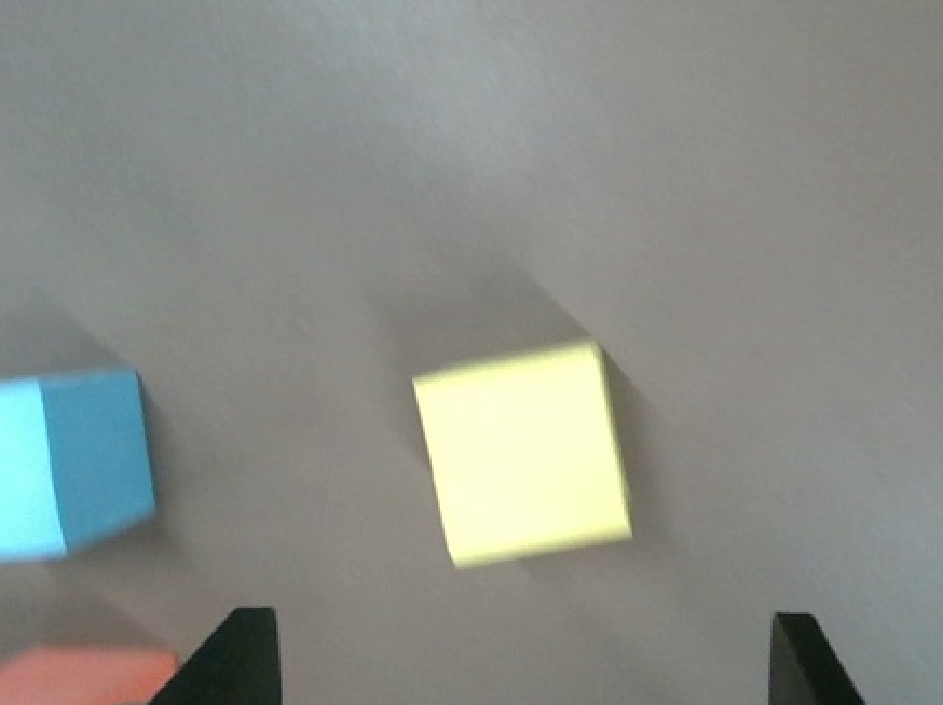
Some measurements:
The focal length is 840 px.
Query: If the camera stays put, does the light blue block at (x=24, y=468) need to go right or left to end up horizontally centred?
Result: Right.
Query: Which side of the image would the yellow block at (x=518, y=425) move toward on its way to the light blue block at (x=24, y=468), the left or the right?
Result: Left.
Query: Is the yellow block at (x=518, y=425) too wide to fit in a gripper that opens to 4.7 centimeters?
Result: Yes.
